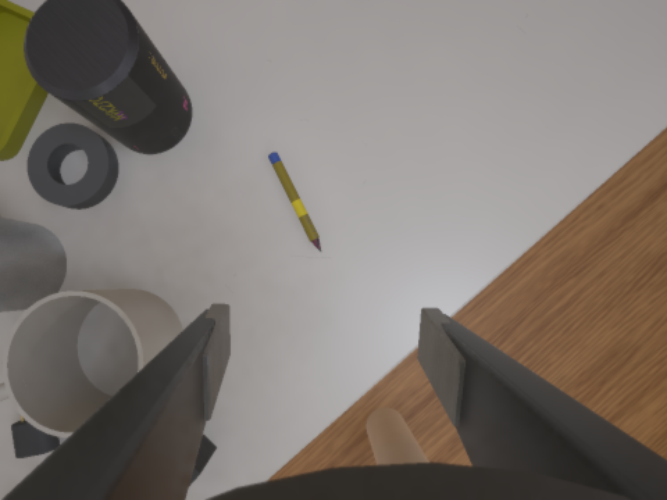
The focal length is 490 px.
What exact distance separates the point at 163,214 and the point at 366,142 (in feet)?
0.552

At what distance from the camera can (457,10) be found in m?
0.390

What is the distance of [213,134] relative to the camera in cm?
37.9

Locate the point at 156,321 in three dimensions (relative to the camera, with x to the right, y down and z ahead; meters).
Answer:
(-0.119, 0.048, 0.319)

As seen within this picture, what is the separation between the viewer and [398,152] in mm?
381

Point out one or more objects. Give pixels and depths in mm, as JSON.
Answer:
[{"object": "mug", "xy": [79, 353], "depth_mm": 360}, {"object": "can", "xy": [107, 72], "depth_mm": 256}, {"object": "pen", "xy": [295, 199], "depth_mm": 369}, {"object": "charger", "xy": [31, 440], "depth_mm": 340}]

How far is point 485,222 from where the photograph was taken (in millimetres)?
379

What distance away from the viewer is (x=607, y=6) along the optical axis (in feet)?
1.289

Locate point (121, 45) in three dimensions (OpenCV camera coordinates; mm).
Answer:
(-116, -112, 257)

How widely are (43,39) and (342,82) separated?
210 millimetres

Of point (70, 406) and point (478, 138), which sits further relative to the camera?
point (478, 138)

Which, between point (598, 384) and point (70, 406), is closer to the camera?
point (70, 406)

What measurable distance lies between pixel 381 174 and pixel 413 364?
0.865 meters

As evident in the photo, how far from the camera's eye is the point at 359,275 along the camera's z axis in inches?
14.73

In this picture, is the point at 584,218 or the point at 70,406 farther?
the point at 584,218

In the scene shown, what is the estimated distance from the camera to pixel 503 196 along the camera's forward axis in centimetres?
38.1

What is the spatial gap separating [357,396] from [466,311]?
2.825ft

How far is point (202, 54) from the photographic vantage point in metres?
0.383
